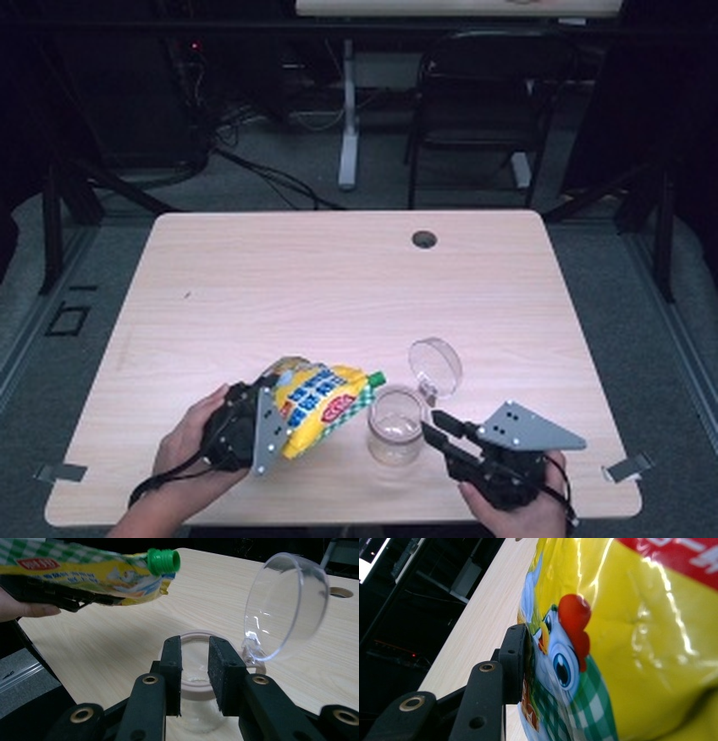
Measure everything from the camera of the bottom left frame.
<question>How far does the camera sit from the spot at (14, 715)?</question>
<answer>Around 35.7 cm</answer>
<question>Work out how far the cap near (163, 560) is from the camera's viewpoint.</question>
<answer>Around 13.4 cm</answer>
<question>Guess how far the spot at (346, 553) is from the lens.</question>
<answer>Around 127.1 cm</answer>
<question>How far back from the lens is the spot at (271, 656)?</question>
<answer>Around 12.3 cm</answer>
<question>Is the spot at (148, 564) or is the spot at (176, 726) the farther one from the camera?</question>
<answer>The spot at (176, 726)</answer>
